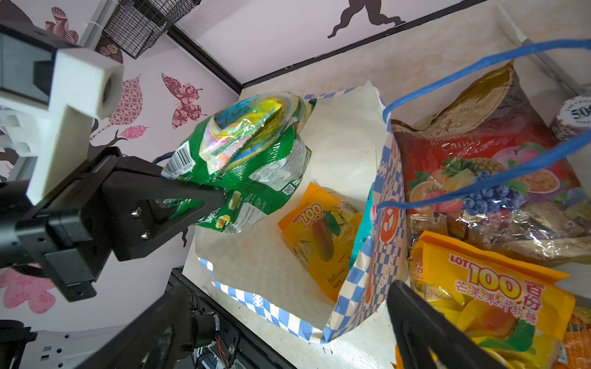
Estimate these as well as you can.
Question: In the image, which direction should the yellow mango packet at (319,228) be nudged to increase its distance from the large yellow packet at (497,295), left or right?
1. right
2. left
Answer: 2.

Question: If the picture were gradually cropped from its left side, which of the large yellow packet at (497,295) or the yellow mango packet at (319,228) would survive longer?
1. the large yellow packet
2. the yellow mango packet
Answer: 1.

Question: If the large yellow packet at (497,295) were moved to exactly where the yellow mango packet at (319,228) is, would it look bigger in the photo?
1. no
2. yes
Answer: 1.

